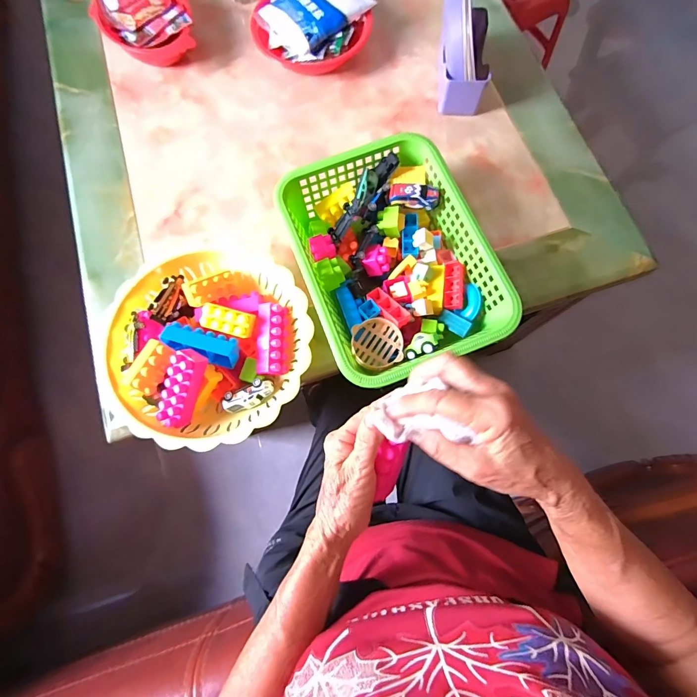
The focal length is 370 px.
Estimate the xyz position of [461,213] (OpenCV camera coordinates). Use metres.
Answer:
(0.139, -0.166, 0.461)

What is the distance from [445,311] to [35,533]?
969mm

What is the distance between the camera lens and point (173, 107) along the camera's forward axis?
617mm

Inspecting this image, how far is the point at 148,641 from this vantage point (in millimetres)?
617

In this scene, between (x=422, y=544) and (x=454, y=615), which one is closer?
(x=454, y=615)

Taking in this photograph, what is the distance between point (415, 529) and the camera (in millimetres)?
411

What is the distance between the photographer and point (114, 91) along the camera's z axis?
2.031ft

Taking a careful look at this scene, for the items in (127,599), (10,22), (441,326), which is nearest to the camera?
(441,326)

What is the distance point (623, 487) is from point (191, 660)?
2.608 ft

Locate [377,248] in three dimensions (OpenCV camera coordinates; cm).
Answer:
(3.7, -12.8, 48.2)

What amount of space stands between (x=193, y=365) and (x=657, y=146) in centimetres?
173.7

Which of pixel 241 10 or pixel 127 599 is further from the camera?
pixel 127 599

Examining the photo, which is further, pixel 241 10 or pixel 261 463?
pixel 261 463

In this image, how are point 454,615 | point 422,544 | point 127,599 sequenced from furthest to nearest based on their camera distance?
point 127,599 > point 422,544 > point 454,615

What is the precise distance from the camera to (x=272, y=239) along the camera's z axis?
541mm

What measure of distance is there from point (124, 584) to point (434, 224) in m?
1.237

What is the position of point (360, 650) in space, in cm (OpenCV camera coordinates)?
(0.8, 20.3, 25.2)

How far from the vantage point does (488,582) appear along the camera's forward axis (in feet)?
1.140

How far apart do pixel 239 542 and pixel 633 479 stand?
838 mm

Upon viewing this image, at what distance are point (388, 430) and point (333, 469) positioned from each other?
62 mm

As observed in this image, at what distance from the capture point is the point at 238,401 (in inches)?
17.56

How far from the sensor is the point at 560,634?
0.254 m

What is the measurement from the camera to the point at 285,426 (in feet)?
3.126
